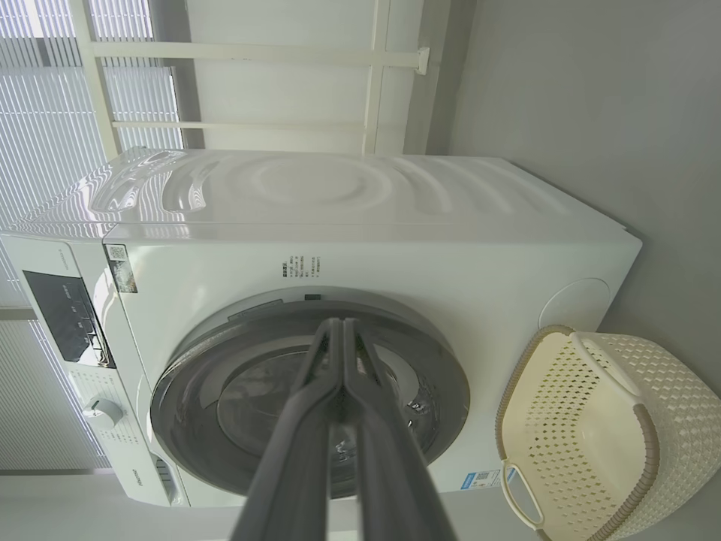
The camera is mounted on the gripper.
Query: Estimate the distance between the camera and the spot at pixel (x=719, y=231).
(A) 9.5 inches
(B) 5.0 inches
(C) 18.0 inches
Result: C
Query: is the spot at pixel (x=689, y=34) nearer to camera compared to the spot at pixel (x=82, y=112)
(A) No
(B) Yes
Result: B
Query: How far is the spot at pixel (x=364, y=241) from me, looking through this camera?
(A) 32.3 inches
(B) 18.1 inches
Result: B
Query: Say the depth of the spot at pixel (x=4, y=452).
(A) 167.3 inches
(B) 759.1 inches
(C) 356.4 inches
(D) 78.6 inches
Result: D
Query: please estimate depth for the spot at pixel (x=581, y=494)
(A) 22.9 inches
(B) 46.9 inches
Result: A
